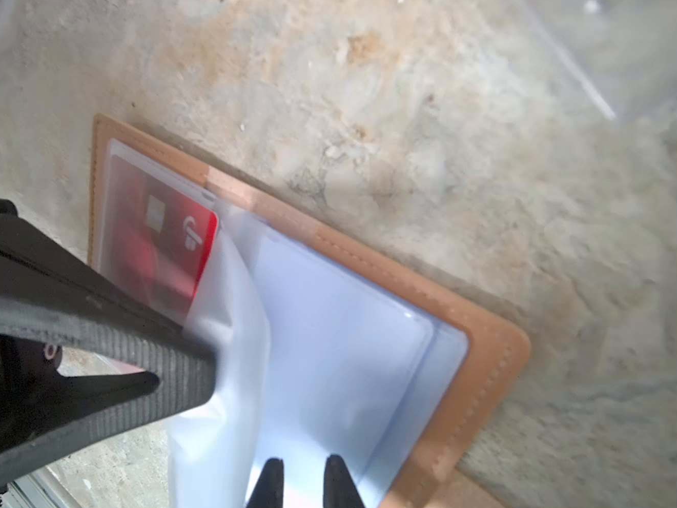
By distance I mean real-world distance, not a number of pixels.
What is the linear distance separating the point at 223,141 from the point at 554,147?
9.1 centimetres

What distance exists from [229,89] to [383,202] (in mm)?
61

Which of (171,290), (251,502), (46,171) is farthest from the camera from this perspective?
(46,171)

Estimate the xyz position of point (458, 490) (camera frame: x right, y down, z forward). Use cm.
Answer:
(3.3, 6.2, 9.6)

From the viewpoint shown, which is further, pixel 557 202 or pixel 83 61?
pixel 83 61

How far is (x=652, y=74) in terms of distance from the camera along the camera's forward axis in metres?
0.07

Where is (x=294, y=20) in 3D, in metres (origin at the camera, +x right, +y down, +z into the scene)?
(-0.013, -0.059, 0.098)

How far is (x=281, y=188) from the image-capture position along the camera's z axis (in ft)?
0.35

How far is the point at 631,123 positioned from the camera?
0.07 meters

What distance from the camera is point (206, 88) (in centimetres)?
11.3

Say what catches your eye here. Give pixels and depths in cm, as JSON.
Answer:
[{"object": "red credit card", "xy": [169, 252], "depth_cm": 12.7}]

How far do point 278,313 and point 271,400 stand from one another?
0.03m

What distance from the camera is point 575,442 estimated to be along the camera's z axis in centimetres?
8.4

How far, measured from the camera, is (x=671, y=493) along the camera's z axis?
0.256ft

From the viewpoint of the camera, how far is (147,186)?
0.13 metres

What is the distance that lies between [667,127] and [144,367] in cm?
12.6

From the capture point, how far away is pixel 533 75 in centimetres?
7.9

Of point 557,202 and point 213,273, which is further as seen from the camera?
point 213,273
